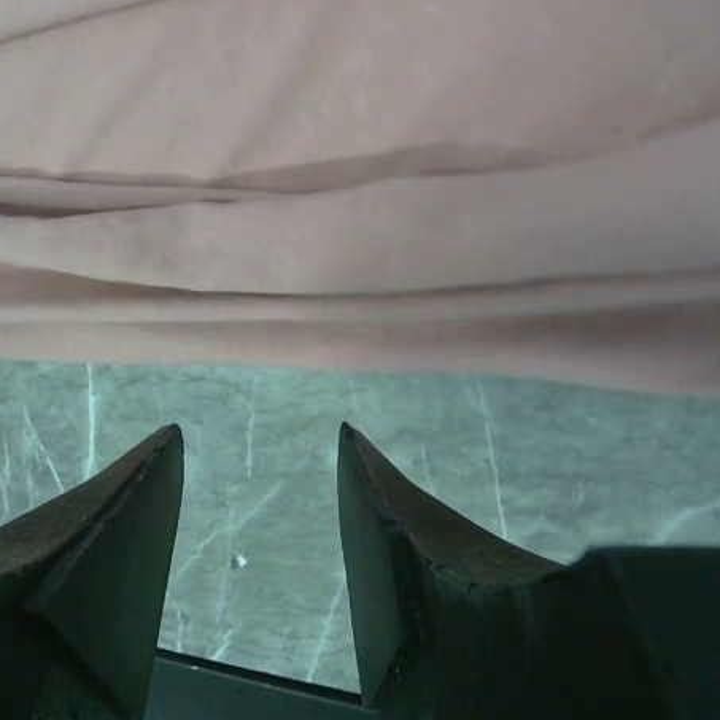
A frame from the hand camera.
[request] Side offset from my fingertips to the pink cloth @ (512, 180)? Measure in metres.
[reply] 0.067 m to the right, approximately.
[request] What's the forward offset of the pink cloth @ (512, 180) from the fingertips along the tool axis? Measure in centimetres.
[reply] Approximately 6.4 cm.
